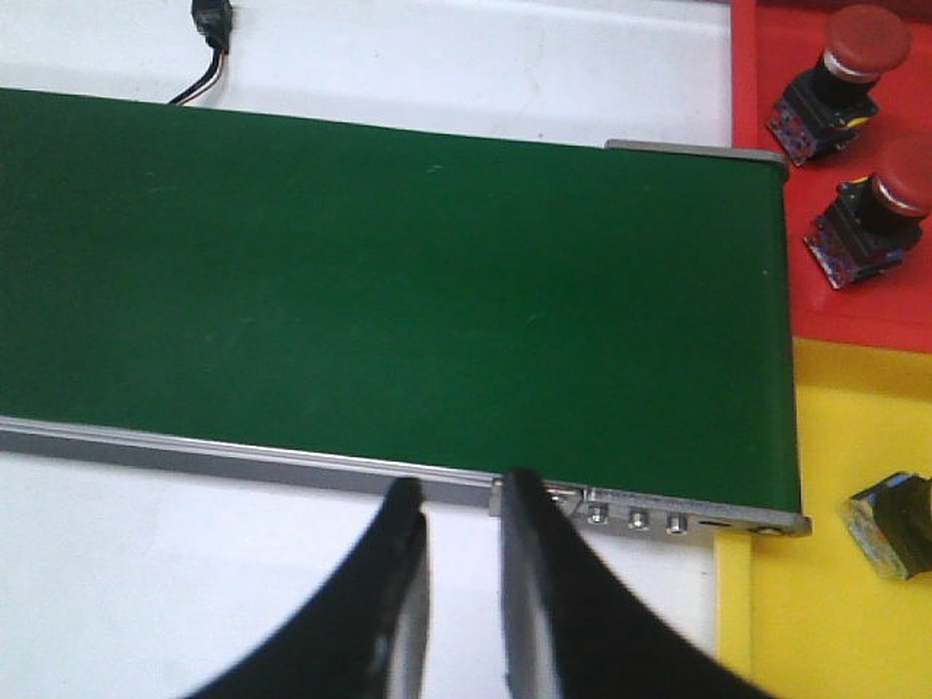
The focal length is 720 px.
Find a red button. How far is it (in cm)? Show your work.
Location: (868, 40)
Opposite edges: (826, 39), (909, 39)
Size in the image = 909 - 826 = 83 px
True size ≈ 3.7 cm
Distance from the camera = focal length * true size / size in the image = 720 * 3.7 / 83 = 32.1 cm
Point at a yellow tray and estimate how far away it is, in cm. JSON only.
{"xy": [813, 626], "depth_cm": 30.2}
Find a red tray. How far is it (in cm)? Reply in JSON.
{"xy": [884, 312], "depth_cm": 35.6}
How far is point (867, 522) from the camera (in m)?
0.302
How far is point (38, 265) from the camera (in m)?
0.292
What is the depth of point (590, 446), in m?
0.263
